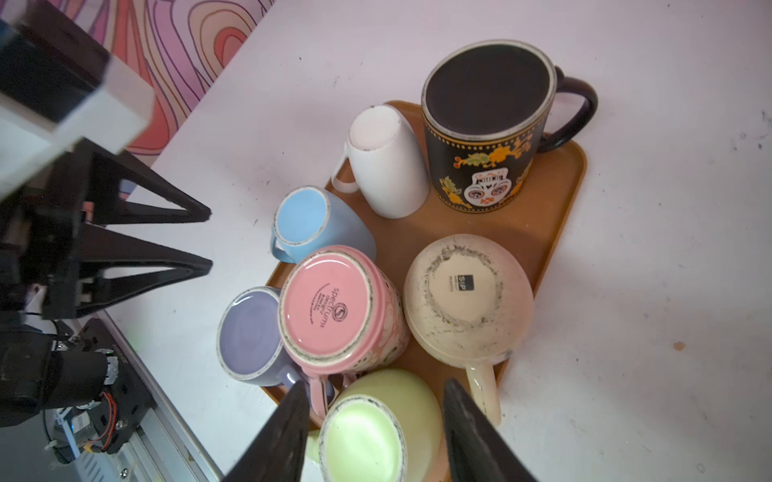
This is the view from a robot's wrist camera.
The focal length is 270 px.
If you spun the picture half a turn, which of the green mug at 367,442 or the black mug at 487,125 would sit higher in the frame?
the green mug
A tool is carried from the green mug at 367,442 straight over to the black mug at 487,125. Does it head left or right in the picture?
right
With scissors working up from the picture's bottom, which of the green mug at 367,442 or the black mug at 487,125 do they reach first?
the green mug
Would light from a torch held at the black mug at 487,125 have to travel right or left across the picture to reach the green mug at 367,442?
left
